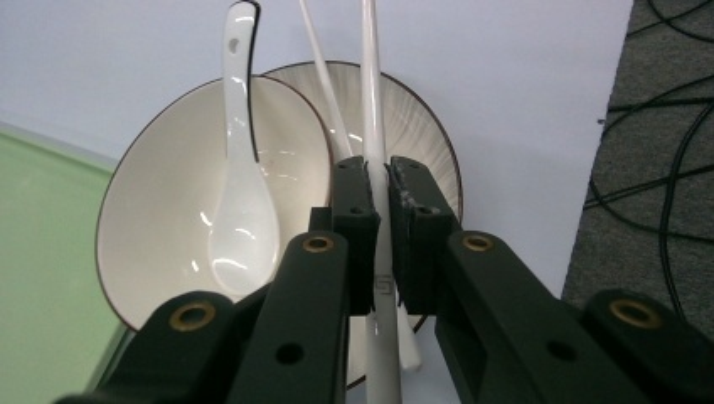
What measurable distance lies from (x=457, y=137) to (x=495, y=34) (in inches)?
2.85

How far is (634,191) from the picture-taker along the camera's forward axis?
782mm

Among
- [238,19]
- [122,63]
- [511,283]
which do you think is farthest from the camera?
[122,63]

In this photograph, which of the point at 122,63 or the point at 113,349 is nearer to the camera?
the point at 113,349

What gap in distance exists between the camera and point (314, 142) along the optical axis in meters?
0.174

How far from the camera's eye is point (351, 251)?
0.084 m

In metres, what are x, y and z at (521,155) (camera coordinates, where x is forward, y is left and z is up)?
(0.188, -0.085, 0.024)

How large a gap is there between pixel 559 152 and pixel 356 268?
147 mm

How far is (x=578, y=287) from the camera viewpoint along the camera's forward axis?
2.462 feet

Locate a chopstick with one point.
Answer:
[371,83]

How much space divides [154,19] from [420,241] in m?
0.385

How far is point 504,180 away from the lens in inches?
7.34

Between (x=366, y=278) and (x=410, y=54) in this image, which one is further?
(x=410, y=54)

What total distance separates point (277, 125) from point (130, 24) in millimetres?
292

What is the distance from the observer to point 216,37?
306 mm

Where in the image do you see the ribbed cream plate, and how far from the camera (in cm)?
[425,127], 18.2 cm

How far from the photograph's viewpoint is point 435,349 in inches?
6.59

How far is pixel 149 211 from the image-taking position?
17.8cm

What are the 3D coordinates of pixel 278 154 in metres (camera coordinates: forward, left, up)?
(0.197, 0.042, 0.026)
